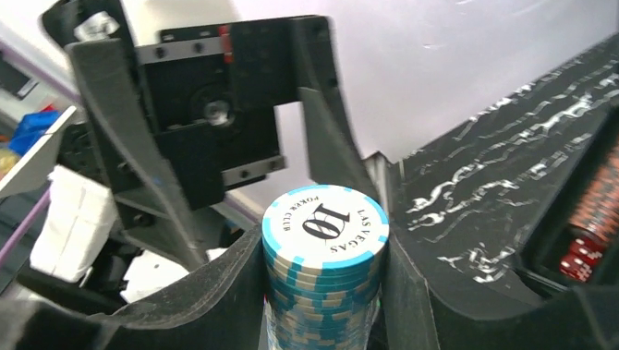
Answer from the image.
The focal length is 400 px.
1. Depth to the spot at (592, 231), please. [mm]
about 329mm
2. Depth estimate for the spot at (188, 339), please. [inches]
about 2.5in
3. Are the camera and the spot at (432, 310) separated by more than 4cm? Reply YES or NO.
YES
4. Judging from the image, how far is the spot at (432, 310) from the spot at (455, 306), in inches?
about 0.3in
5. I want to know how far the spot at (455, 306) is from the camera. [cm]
about 6.8cm
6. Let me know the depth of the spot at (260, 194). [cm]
about 76.8cm
